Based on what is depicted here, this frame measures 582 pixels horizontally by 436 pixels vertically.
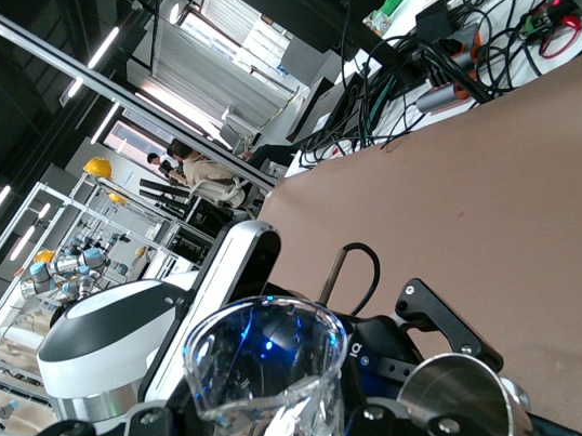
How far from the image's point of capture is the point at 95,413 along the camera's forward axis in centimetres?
28.5

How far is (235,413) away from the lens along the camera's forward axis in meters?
0.116

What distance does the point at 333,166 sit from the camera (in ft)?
3.218

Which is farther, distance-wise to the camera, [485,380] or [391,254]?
[391,254]

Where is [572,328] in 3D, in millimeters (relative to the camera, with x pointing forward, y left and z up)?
(302, -210, -82)

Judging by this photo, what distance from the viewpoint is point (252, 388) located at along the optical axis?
0.148 m

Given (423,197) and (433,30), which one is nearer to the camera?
(423,197)

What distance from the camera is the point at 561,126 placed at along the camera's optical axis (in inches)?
16.29

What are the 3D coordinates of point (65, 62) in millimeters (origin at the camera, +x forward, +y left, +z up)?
(1184, 631, 436)

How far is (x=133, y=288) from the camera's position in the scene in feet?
1.126

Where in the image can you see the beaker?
(268, 377)

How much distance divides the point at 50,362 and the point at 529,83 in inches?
22.04

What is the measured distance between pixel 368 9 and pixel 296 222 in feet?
1.586

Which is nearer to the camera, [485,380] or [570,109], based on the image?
[485,380]

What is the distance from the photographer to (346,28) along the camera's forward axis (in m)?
0.786

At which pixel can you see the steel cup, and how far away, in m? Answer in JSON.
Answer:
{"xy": [457, 395], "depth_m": 0.175}

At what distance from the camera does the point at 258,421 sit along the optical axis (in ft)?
0.381

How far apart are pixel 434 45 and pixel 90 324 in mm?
583

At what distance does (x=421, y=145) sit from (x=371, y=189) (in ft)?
0.386
